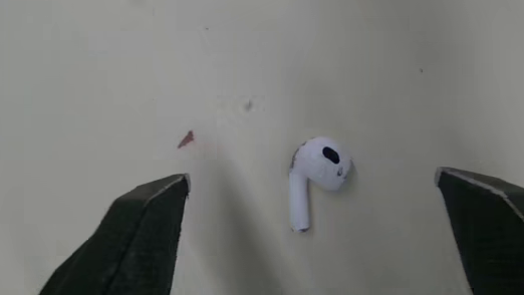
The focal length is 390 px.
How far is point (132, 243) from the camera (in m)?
0.067
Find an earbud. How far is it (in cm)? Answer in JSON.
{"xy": [317, 166], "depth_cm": 12.2}
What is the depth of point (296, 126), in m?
0.125
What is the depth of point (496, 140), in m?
0.121
